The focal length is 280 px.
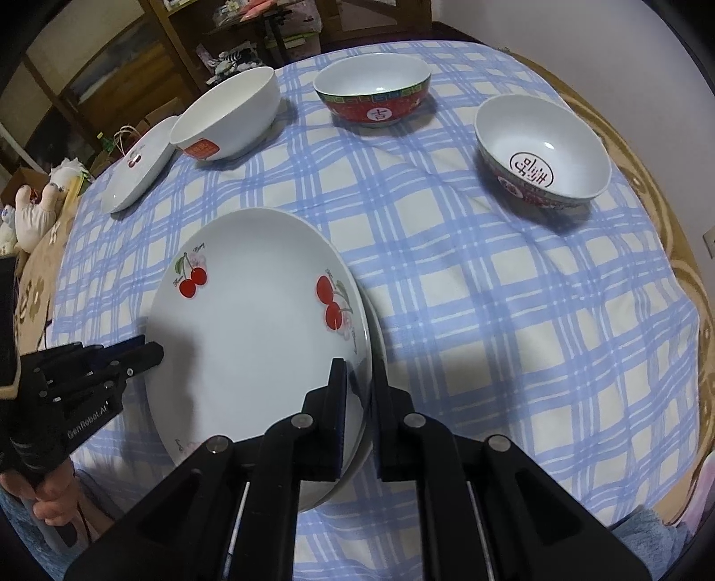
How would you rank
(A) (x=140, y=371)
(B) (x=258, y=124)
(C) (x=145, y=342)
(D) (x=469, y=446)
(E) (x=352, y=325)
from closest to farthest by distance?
(D) (x=469, y=446) → (E) (x=352, y=325) → (A) (x=140, y=371) → (C) (x=145, y=342) → (B) (x=258, y=124)

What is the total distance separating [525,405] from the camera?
0.450 ft

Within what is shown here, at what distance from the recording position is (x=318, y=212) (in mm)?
200

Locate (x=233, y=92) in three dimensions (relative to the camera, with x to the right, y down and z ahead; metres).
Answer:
(-0.152, -0.251, 0.245)

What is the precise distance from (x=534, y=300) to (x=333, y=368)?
0.13 metres

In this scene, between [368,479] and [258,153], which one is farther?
[258,153]

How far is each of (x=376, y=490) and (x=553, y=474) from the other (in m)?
0.12

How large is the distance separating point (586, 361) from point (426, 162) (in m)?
0.19

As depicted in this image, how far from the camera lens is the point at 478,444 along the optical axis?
7.1 centimetres

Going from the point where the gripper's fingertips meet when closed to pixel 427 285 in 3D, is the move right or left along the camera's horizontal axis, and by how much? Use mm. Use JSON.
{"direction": "right", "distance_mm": 44}

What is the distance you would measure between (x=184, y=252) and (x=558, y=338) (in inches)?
10.38

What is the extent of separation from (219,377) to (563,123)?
34.1 cm

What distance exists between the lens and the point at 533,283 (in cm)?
14.9

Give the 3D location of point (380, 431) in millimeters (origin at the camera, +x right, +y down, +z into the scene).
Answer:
(7, 41, 77)

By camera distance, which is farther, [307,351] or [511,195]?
[511,195]

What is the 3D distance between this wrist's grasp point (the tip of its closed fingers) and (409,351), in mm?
47

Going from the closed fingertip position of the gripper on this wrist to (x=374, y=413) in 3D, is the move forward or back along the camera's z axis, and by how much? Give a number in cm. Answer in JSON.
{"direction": "back", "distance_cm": 4.0}

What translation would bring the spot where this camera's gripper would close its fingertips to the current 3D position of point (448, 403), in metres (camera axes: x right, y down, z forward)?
(0.054, 0.028, 0.021)

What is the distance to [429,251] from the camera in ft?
0.57

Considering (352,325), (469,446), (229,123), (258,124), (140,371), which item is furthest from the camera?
(258,124)

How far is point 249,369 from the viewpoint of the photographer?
16.2 cm

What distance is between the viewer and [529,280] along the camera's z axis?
0.15 metres

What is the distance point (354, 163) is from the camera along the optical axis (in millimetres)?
203

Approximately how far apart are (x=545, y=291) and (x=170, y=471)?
31.8 centimetres

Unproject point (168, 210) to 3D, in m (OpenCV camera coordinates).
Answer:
(-0.210, -0.096, 0.245)

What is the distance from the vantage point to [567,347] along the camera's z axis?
134 mm

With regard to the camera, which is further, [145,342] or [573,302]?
[145,342]
